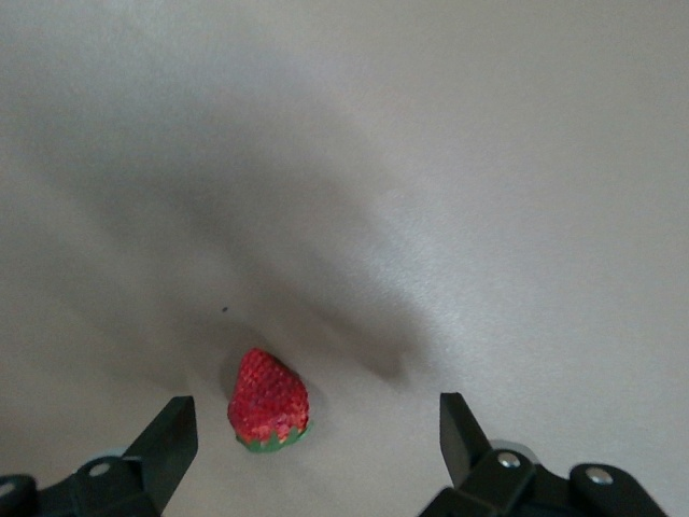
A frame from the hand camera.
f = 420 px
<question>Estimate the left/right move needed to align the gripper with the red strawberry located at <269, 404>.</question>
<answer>1.8 cm to the left.</answer>
